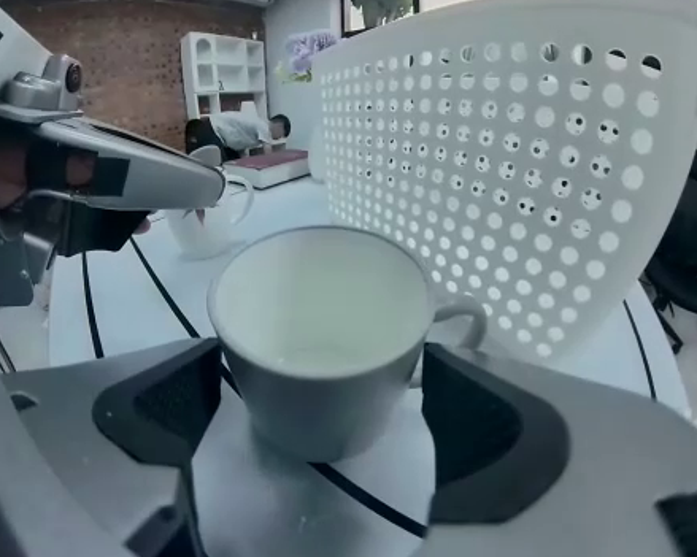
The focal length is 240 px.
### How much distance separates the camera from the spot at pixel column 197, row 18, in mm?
Approx. 1345 millimetres

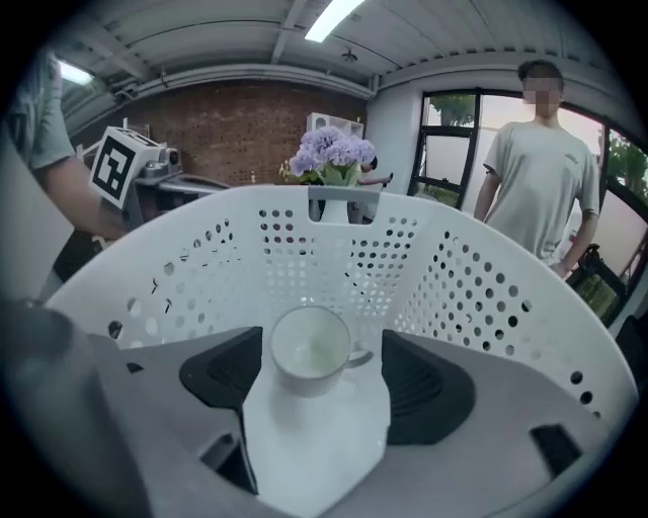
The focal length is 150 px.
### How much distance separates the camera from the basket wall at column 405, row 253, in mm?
Approx. 189 millimetres

